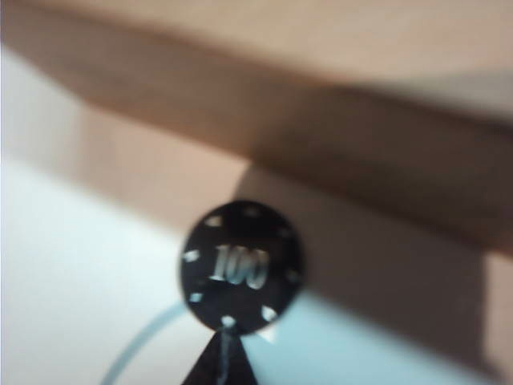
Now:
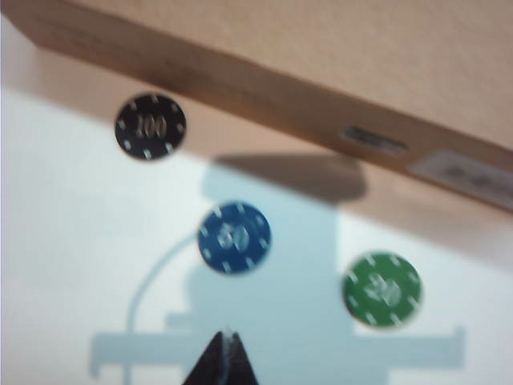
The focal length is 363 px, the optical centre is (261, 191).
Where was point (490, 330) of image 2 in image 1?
out of view
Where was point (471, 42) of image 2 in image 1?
out of view
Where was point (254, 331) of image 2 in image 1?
out of view
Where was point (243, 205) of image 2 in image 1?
out of view
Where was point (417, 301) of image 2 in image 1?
out of view
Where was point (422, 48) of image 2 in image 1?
out of view
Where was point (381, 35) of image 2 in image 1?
out of view
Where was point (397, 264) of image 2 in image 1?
out of view
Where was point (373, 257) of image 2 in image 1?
out of view
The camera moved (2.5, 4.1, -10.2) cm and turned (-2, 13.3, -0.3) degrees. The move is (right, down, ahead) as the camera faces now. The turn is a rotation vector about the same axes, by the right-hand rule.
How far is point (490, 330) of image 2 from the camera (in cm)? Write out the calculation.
Match in image 1: out of view, so can't triangulate
Depth by eye ≈ 18.4 cm
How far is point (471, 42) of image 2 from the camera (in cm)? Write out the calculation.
Match in image 1: out of view, so can't triangulate
Depth by eye ≈ 13.0 cm
